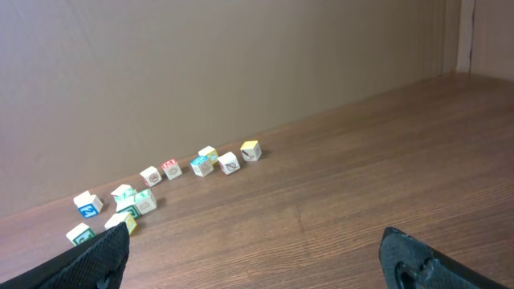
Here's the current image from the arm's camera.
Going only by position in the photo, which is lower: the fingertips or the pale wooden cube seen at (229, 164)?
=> the fingertips
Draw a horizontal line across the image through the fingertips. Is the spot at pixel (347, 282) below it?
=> yes
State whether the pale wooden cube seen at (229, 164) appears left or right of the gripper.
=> left
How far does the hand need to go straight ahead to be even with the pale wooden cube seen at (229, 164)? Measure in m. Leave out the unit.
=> 0.372
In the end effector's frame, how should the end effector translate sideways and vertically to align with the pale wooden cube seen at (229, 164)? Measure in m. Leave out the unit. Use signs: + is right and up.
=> [-0.051, -0.176]
